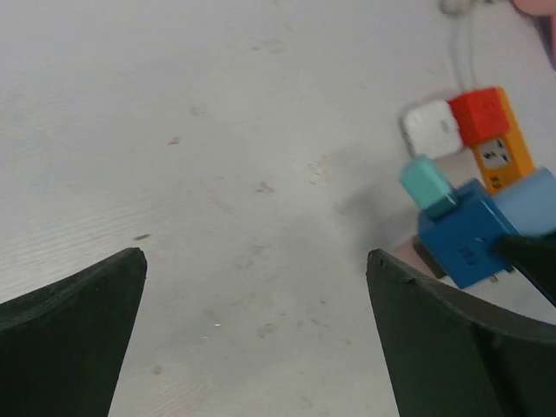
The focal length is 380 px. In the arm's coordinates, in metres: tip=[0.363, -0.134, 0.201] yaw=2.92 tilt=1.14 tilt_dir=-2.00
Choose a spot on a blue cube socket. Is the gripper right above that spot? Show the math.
Blue cube socket: pixel (460, 236)
Where the gripper would land: (170, 274)
Error right in the image ≈ 0.197 m
Error up in the image ≈ 0.028 m
Image right, in the arm's axes = (cos(yaw), sin(yaw)) = (cos(2.92), sin(2.92)) = (-0.976, 0.220)
Image up, in the arm's axes = (-sin(yaw), cos(yaw)) = (-0.220, -0.976)
Move = error right × image right + error up × image up = 0.197 × (-0.976, 0.220) + 0.028 × (-0.220, -0.976) = (-0.198, 0.016) m
Goal = tip + move = (0.363, -0.134) + (-0.198, 0.016) = (0.165, -0.118) m
Distance to move = √((-0.198)² + 0.016²) = 0.199 m
Lined up (within 0.02 m)? 0.199 ≥ 0.02, so no
